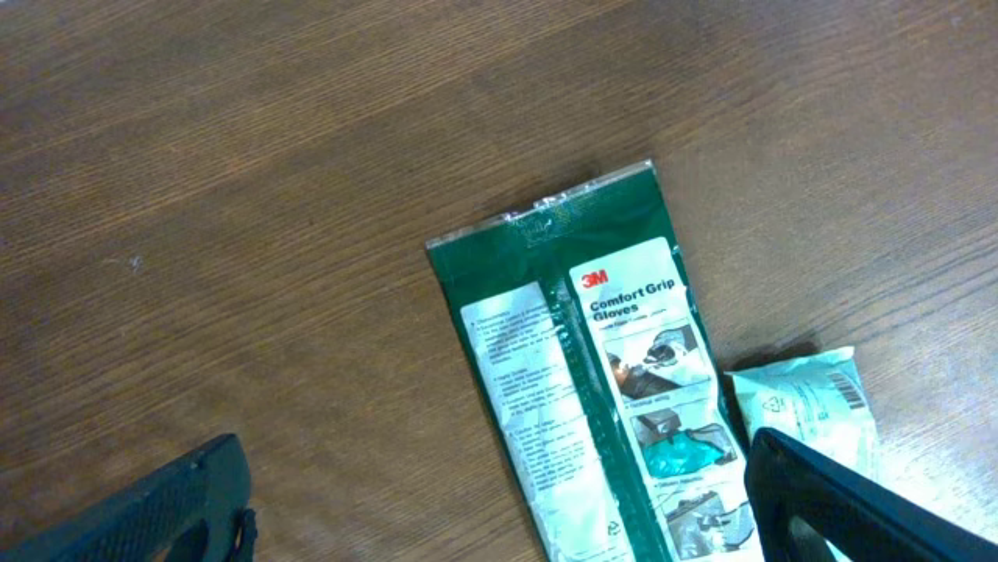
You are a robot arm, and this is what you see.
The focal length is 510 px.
Compute the lateral displacement of the green packet at 563,273 from the center of the fingertips. Measure in inches. Digits only. Positive means right.
+1.5
Work out how far the green packet at 563,273 is from the camera's viewpoint. Measure in inches. Digits only.
11.9
